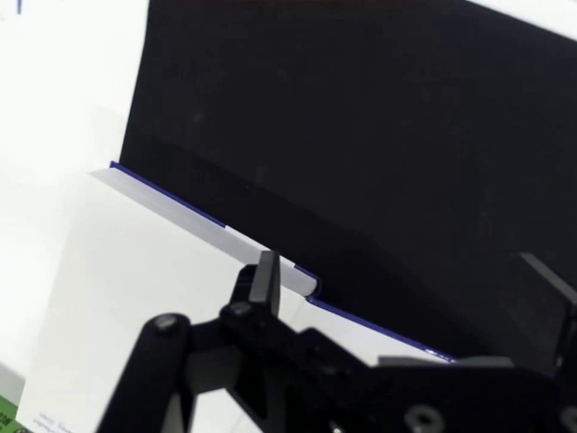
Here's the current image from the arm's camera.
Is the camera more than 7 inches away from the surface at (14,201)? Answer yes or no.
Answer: yes
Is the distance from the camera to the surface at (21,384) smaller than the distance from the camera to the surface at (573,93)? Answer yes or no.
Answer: no
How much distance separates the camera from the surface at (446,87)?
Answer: approx. 9.7 inches
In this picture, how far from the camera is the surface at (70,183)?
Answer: approx. 13.4 inches
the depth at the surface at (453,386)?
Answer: approx. 3.2 inches
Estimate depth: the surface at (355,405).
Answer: approx. 3.0 inches
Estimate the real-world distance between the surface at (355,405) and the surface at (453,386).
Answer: approx. 0.8 inches
